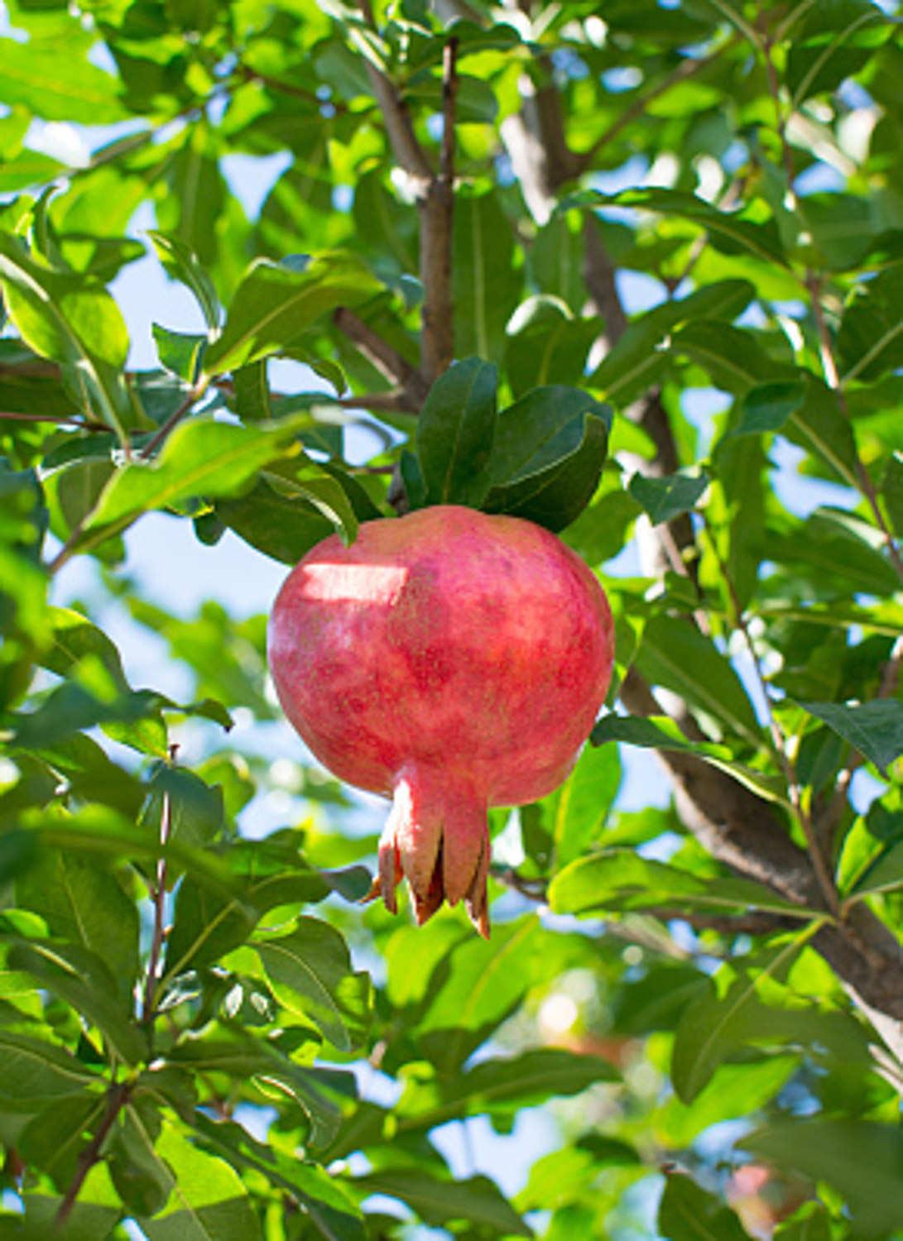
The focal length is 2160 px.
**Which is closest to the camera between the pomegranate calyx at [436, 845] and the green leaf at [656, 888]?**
pomegranate calyx

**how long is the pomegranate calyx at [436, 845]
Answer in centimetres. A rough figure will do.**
5

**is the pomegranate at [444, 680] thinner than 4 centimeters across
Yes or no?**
No

